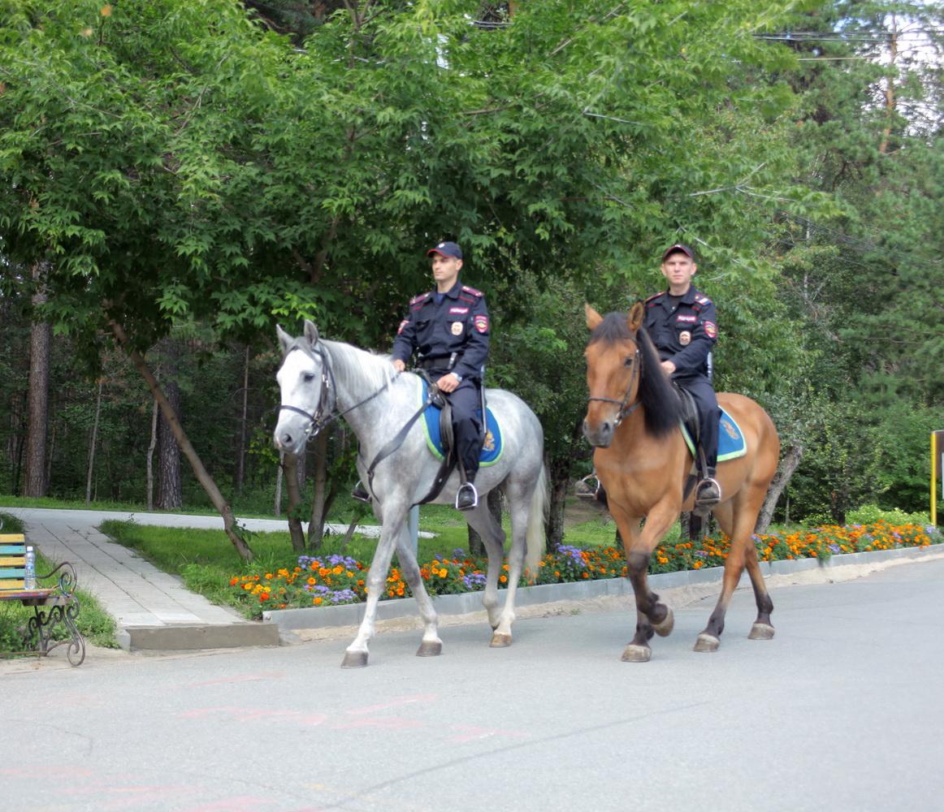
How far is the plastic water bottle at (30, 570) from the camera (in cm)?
907.8
